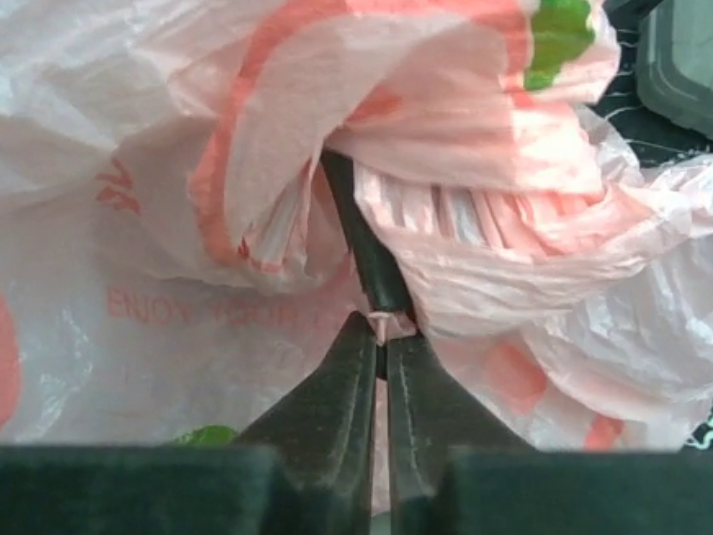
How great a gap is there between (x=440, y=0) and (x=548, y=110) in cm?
2.4

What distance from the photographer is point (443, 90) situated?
0.326 feet

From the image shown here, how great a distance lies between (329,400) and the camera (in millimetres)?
97

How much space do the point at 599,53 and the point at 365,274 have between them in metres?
0.050

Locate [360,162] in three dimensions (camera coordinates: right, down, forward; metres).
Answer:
(0.001, -0.016, 0.109)

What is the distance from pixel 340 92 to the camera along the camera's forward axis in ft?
0.313

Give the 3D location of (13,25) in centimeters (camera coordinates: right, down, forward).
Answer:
(-4.6, -3.2, 9.5)

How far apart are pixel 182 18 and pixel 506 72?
0.046 metres

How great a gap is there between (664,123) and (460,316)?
1.234 ft

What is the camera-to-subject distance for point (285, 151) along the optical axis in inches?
3.96

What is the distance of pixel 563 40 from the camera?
0.324 ft

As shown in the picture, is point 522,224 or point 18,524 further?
point 522,224

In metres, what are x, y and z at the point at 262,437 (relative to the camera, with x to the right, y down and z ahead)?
(-0.011, 0.020, 0.085)

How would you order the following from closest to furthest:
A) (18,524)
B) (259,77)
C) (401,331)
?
(18,524)
(259,77)
(401,331)

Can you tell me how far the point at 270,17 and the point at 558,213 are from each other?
0.052 meters

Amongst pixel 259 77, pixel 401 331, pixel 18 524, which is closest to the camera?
pixel 18 524

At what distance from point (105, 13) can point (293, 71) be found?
27 millimetres

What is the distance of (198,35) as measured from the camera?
9.9 cm

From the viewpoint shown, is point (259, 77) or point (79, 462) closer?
point (79, 462)

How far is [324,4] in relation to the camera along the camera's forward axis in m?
0.094

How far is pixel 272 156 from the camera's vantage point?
101mm

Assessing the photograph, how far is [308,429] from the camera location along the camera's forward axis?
3.42 inches

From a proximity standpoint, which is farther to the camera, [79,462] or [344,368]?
[344,368]
